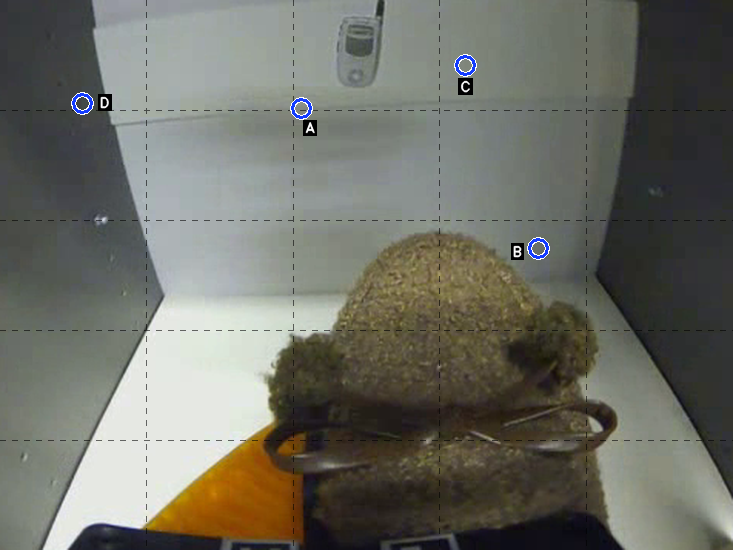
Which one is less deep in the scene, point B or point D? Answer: point D
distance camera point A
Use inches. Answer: about 11.0 in
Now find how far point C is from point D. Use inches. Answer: about 9.0 in
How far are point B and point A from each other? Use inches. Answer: about 7.8 in
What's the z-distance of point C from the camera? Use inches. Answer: about 10.4 in
